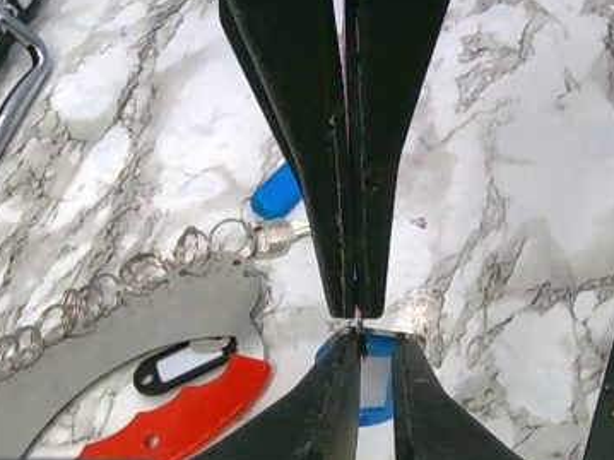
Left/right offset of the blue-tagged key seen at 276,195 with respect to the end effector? Left 6.2 cm
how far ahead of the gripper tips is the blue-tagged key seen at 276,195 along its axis 17.7 cm
